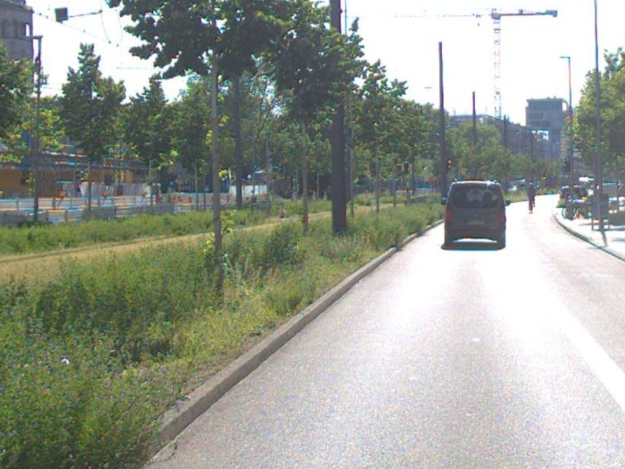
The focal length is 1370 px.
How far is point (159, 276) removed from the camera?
16063mm

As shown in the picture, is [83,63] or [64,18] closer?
[64,18]

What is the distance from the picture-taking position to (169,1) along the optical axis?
18.0 metres

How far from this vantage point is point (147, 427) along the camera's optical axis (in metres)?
7.17

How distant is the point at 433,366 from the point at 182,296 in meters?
4.22

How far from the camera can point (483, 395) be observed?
1027 centimetres

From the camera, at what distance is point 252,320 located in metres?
15.0

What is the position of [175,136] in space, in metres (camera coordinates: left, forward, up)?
(5.66, 58.51, 3.91)

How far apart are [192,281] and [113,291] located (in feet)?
9.62

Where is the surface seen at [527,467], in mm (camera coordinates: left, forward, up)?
(-1193, 7552, -1236)

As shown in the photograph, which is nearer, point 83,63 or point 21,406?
point 21,406

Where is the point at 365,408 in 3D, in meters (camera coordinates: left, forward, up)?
(-0.37, 9.68, -1.16)

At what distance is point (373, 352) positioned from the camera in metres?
13.0

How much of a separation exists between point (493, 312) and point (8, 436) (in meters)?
11.4

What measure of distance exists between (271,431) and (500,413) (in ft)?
5.60

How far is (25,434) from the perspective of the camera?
6.68 m

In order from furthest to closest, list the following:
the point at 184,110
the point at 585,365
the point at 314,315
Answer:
1. the point at 184,110
2. the point at 314,315
3. the point at 585,365

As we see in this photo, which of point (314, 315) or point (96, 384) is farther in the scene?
point (314, 315)

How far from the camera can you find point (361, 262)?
2664 centimetres

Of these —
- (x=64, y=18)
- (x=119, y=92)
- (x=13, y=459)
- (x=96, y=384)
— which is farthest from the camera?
(x=119, y=92)

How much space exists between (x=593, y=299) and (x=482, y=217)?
18841 mm

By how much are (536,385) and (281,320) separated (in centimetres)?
474

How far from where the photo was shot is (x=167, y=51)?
1753 cm
